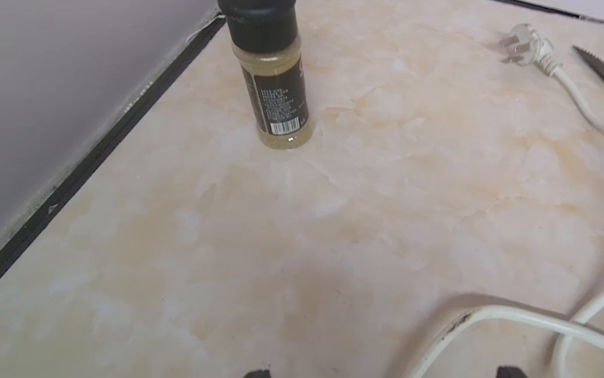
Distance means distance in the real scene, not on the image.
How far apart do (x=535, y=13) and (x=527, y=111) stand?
14.4cm

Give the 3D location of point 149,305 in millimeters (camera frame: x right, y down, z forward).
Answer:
(-78, 57, 232)

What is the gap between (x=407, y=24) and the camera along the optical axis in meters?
0.359

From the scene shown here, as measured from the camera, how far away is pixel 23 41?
12.34 inches

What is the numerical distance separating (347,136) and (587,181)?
176mm

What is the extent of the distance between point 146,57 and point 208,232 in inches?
8.96

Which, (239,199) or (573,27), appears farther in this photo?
(573,27)

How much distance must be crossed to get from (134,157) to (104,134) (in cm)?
10.7

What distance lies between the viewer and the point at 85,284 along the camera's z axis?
243 mm

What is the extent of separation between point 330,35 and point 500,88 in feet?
0.517

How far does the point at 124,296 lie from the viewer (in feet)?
0.777

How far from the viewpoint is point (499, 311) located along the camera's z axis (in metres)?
0.194

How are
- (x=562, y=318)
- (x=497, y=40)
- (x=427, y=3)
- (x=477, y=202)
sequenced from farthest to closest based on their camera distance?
(x=427, y=3) > (x=497, y=40) > (x=477, y=202) > (x=562, y=318)

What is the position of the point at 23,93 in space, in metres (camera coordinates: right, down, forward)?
(-0.194, -0.065, 0.324)

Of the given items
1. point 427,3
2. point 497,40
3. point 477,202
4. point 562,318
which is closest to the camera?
point 562,318

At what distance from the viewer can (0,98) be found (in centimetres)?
31.2

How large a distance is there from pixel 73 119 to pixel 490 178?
1.091 ft

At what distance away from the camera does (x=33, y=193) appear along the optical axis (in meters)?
0.344

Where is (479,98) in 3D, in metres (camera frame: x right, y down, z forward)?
(0.146, -0.070, 0.298)

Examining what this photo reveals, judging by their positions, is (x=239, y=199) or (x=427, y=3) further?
(x=427, y=3)

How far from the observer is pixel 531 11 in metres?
0.360

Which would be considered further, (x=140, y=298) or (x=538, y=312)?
(x=140, y=298)

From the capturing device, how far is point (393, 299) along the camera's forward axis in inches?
8.60
